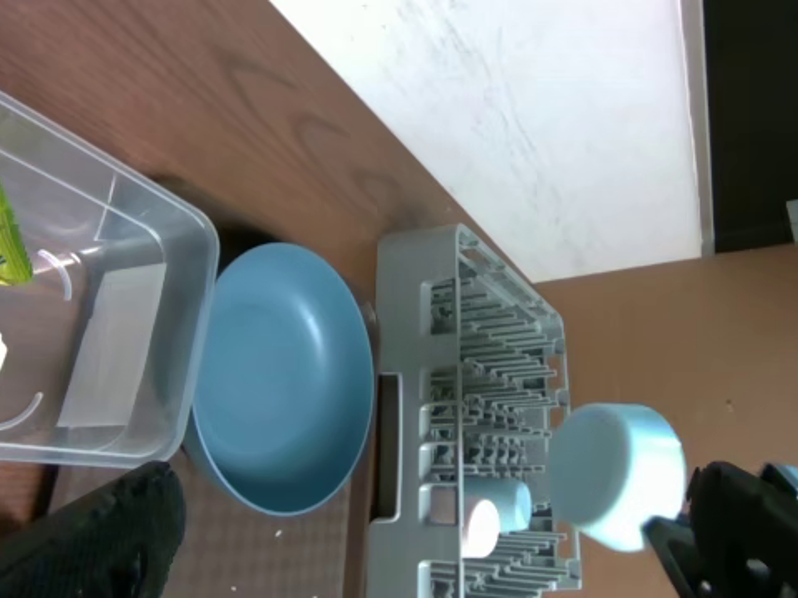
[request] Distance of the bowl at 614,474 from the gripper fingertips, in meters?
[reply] The bowl at 614,474 is 0.346 meters away.
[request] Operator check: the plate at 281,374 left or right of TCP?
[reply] Left, no doubt.
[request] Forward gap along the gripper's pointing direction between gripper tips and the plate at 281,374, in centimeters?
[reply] Roughly 31.4 centimeters.
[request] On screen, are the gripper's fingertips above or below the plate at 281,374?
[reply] In the picture, the gripper's fingertips are below the plate at 281,374.
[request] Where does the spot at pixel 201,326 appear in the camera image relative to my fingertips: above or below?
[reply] In the camera image, the spot at pixel 201,326 is above the fingertips.
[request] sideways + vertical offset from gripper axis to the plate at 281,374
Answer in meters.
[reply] It's 0.130 meters to the left and 0.187 meters down.
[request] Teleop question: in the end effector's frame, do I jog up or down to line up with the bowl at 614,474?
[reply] To aim directly at the bowl at 614,474, the end effector must shift, in its own frame, down.
